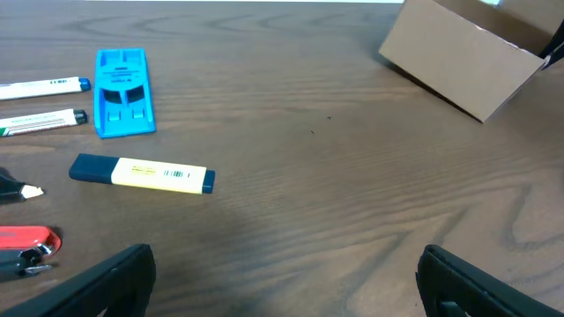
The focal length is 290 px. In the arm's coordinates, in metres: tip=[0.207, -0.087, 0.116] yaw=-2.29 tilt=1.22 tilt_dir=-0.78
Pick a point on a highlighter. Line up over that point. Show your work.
Highlighter: pixel (97, 168)
Going straight down, the gripper lands: below the picture
Offset right in the picture ≈ -0.139 m
Offset up in the picture ≈ 0.115 m
Picture right, in the arm's axes = (cos(yaw), sin(yaw)) = (cos(-2.29), sin(-2.29)) = (-0.659, -0.752)
Picture up, in the arm's axes = (-sin(yaw), cos(yaw)) = (0.752, -0.659)
Move = offset right * picture right + offset up * picture up = -0.139 * (-0.659, -0.752) + 0.115 * (0.752, -0.659) = (0.178, 0.029) m
New position = tip + move = (0.207, -0.087) + (0.178, 0.029) = (0.385, -0.058) m
Length of the move = sqrt(0.178^2 + 0.029^2) = 0.180 m
Lined up before the move (within 0.02 m)? 0.180 >= 0.02, so no
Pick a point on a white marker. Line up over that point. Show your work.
White marker: pixel (16, 91)
Going straight down, the gripper lands: below the picture
Offset right in the picture ≈ -0.259 m
Offset up in the picture ≈ 0.208 m
Picture right, in the arm's axes = (cos(yaw), sin(yaw)) = (cos(-2.29), sin(-2.29)) = (-0.659, -0.752)
Picture up, in the arm's axes = (-sin(yaw), cos(yaw)) = (0.752, -0.659)
Move = offset right * picture right + offset up * picture up = -0.259 * (-0.659, -0.752) + 0.208 * (0.752, -0.659) = (0.327, 0.058) m
New position = tip + move = (0.207, -0.087) + (0.327, 0.058) = (0.534, -0.029) m
Length of the move = sqrt(0.327^2 + 0.058^2) = 0.332 m
Lined up before the move (within 0.02 m)? 0.332 >= 0.02, so no
